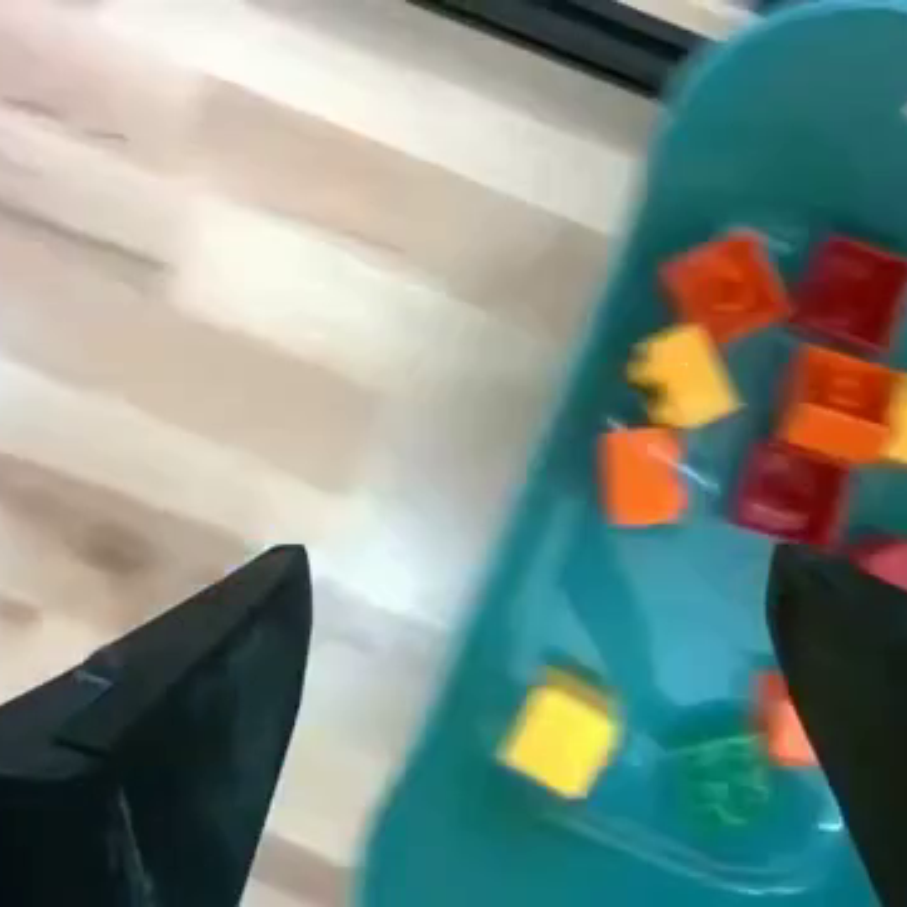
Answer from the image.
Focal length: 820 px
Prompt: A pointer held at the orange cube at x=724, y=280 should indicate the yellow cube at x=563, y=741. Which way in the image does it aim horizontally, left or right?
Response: left

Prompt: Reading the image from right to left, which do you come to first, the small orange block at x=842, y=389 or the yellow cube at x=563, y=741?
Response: the small orange block

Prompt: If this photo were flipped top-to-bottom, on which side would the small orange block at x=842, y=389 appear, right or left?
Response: right

